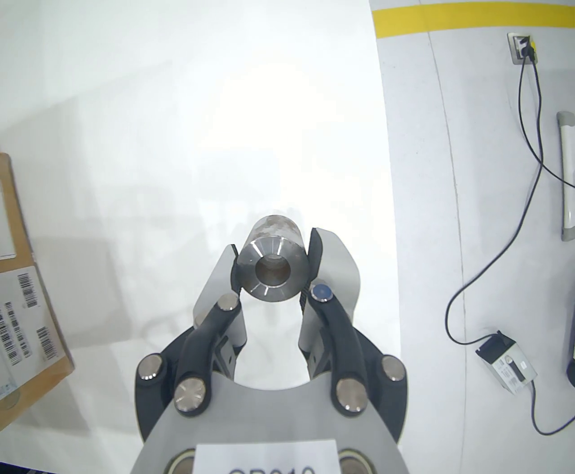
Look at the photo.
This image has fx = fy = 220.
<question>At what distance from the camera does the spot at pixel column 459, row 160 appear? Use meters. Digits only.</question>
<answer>0.736</answer>
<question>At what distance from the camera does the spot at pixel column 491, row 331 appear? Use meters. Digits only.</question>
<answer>0.812</answer>
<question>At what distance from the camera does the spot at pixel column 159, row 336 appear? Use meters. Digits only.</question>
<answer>0.206</answer>
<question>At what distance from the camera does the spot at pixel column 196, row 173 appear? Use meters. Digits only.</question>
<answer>0.181</answer>
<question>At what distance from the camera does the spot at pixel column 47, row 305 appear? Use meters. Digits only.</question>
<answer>0.206</answer>
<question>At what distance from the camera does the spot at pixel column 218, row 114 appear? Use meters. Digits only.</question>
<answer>0.172</answer>
